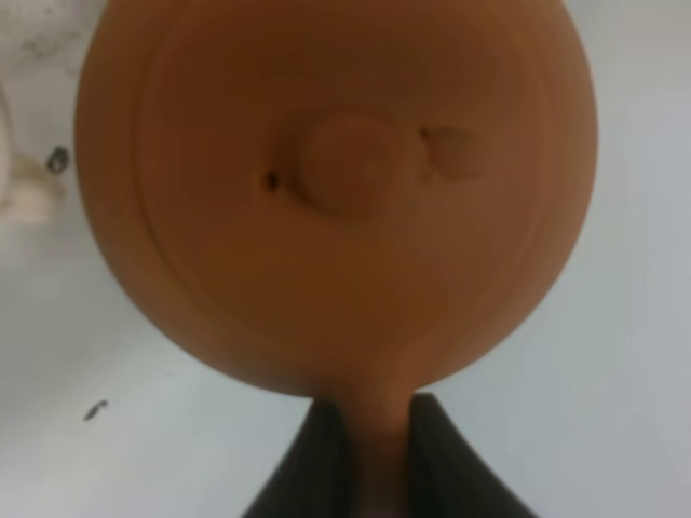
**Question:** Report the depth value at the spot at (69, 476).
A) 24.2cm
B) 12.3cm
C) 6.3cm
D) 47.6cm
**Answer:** A

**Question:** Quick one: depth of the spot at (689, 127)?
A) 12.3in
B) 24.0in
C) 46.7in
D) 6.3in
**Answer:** A

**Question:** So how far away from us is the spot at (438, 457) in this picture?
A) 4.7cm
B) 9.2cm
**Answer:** B

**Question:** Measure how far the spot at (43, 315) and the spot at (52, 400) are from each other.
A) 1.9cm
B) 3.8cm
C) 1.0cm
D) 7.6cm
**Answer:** B

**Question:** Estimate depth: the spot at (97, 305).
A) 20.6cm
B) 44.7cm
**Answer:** A

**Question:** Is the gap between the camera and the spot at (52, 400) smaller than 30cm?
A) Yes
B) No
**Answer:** A

